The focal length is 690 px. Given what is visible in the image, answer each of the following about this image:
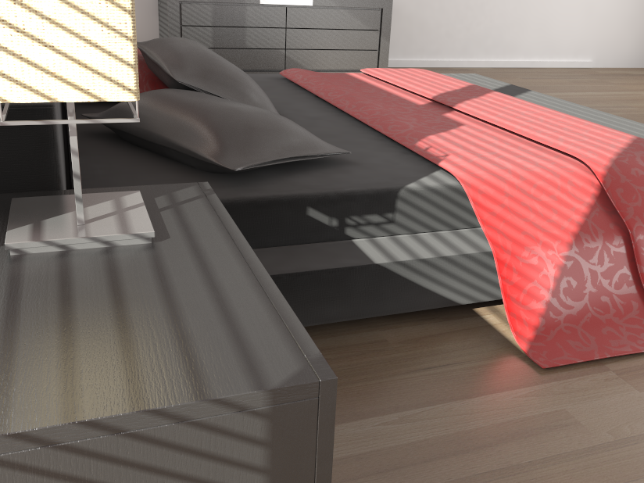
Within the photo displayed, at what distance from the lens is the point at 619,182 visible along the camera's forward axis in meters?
1.87

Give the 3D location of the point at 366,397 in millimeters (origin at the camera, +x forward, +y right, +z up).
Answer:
(1423, 91, -319)

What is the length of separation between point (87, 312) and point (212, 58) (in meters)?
1.54

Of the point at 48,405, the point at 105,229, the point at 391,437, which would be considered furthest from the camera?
the point at 391,437

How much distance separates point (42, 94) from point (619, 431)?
118 centimetres

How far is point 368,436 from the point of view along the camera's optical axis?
1305 millimetres

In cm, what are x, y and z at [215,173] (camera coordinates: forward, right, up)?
(177, -27, 17)

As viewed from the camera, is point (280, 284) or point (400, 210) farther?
point (400, 210)

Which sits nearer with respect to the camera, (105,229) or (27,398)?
(27,398)

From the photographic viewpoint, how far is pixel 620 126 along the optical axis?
259 centimetres

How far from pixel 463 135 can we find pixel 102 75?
146 centimetres

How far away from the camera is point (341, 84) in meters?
2.98

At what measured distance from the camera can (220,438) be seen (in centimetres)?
70

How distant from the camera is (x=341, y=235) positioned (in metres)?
1.72

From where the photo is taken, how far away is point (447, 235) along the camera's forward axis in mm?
1777

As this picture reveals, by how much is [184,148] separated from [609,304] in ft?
3.73

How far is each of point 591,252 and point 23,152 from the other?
1329mm

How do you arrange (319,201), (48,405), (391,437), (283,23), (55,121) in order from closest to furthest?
(48,405)
(55,121)
(391,437)
(319,201)
(283,23)

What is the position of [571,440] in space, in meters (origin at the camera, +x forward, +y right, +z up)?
(1.32, 0.48, -0.38)

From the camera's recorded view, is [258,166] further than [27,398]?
Yes

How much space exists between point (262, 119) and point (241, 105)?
10 cm

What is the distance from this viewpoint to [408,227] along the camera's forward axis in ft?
5.83

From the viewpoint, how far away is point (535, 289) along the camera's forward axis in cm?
167
